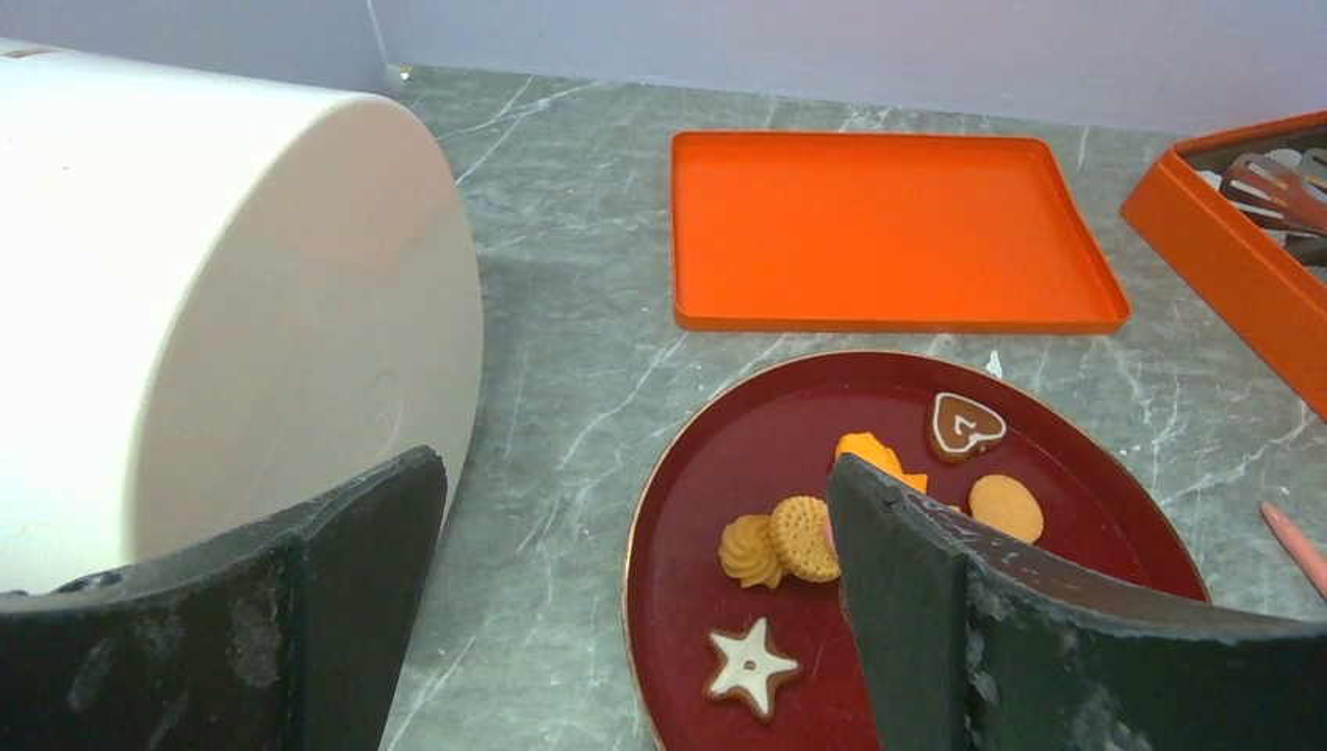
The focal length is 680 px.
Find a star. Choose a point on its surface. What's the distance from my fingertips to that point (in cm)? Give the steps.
Where the fingertips would meet: pixel (633, 459), depth ≈ 14.9 cm
Star: pixel (753, 671), depth ≈ 33.1 cm
Ahead = object depth - fingertip depth = 33.1 - 14.9 = 18.2 cm
Right of the fingertips ≈ 5.1 cm
Down from the fingertips ≈ 12.6 cm
Distance = √(ahead² + right² + down²) = √(18.2² + 5.1² + 12.6²) = 22.7 cm
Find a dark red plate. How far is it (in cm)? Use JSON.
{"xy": [748, 457], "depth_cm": 40.9}
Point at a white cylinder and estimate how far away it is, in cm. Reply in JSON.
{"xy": [241, 313], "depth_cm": 18.2}
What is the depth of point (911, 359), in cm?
42.9
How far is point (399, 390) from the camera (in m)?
0.287
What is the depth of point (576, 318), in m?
0.471
